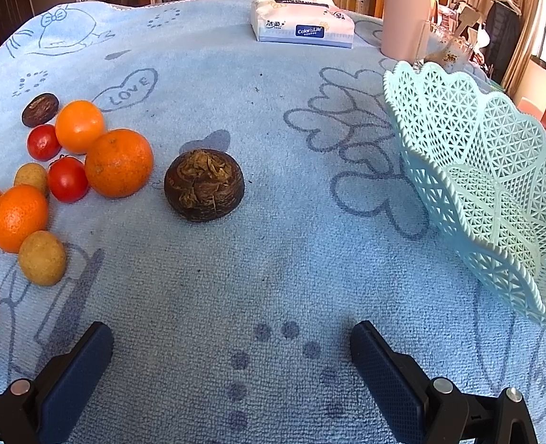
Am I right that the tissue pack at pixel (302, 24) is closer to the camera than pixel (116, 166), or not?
No
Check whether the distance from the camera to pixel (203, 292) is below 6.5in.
Yes
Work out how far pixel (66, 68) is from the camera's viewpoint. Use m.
Roughly 0.275m
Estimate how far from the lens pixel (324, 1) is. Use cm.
Roughly 31.4cm
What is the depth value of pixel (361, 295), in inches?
Roughly 4.9in
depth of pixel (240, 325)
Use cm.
Roughly 11.0cm
